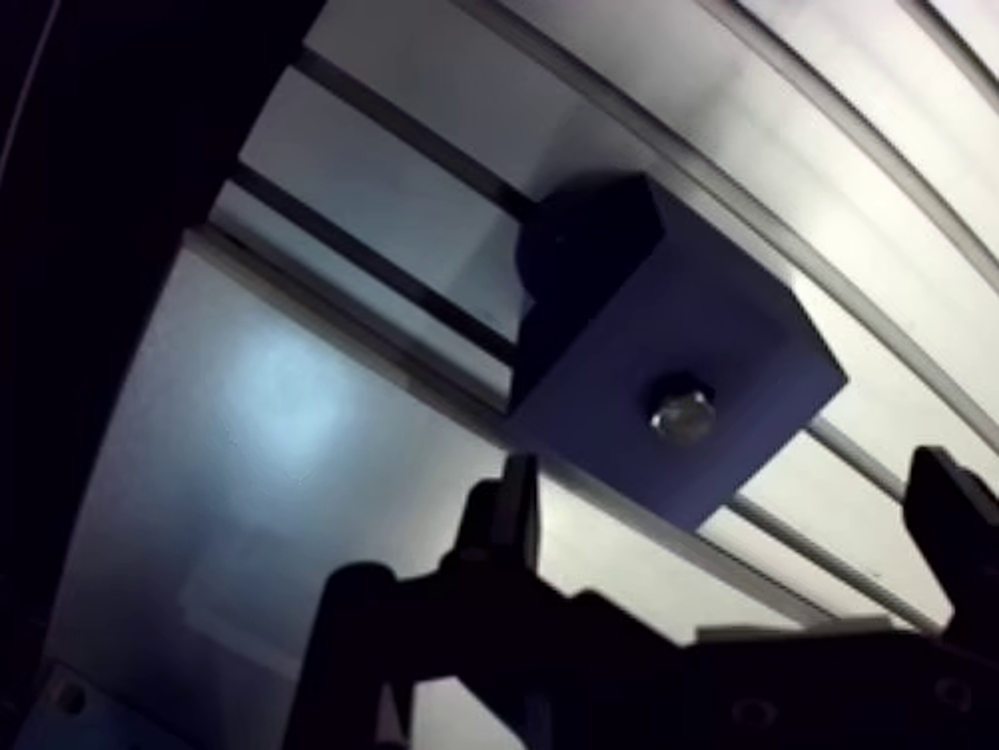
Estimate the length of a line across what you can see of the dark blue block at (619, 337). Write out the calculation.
True size ≈ 10.8 cm
Opposite edges: (519, 256), (767, 457)
Size in pixels = √((767 − 519)² + (457 − 256)²) = 319 px
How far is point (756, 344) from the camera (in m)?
0.217
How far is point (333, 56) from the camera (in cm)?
23.6
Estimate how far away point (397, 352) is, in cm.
29.3
